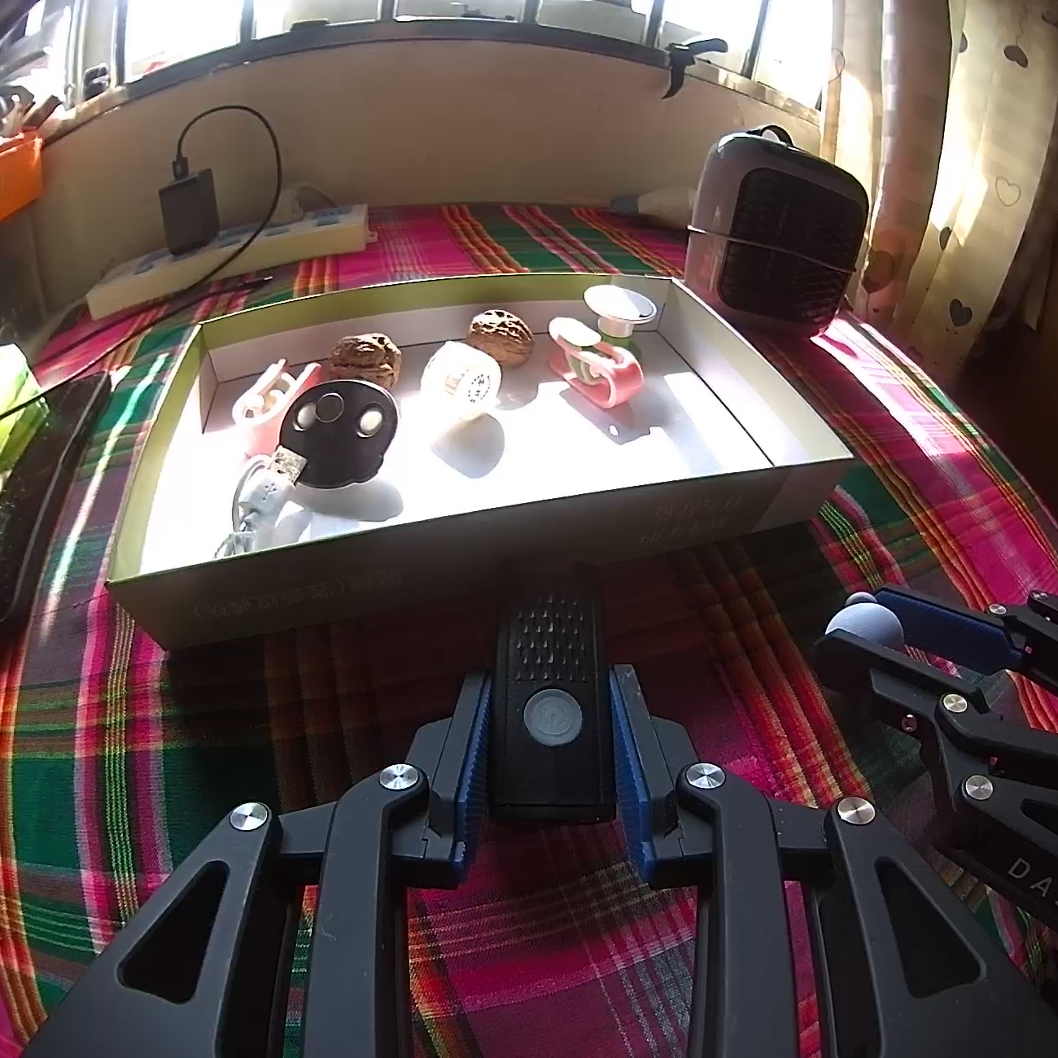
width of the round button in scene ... 0.5 inches.
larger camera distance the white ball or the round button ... The white ball.
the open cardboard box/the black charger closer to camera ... The open cardboard box.
